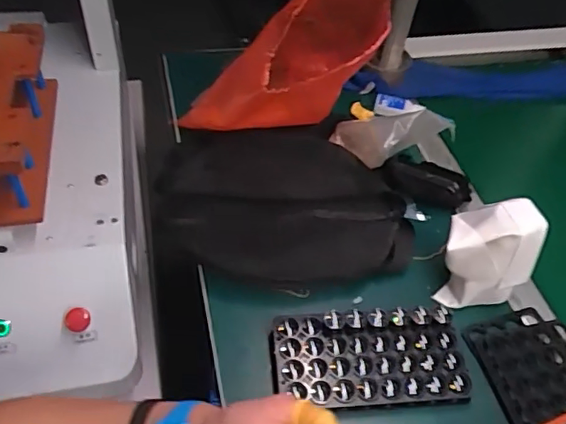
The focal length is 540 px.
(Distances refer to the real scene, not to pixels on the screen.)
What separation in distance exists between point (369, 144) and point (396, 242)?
15.5 cm

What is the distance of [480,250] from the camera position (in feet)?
1.854

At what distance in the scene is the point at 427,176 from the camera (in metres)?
0.727

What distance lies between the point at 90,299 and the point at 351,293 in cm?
31.3

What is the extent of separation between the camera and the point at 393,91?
0.857 meters

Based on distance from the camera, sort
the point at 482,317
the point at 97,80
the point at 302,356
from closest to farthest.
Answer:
the point at 302,356, the point at 482,317, the point at 97,80

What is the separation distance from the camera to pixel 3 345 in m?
0.645

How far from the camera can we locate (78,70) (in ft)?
2.907

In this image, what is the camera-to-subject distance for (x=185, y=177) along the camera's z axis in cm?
69.2

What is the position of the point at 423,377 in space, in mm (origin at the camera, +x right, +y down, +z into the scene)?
(142, 167, 546)

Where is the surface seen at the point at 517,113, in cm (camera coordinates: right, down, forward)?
(39.3, -16.5, 90.3)

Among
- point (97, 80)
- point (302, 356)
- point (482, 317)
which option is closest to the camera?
point (302, 356)

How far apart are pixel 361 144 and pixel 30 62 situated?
44.3cm

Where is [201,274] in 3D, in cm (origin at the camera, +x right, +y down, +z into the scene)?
(-9.2, 7.1, 61.3)

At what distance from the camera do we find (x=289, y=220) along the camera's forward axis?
655mm

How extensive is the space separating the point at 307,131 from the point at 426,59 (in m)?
0.340

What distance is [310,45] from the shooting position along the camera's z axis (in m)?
0.778

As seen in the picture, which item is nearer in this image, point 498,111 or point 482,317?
point 482,317

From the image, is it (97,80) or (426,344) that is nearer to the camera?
(426,344)

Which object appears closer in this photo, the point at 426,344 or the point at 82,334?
the point at 426,344

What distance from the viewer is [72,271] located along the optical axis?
65.1 centimetres

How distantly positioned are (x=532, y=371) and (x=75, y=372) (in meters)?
0.528

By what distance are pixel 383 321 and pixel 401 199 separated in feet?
0.519
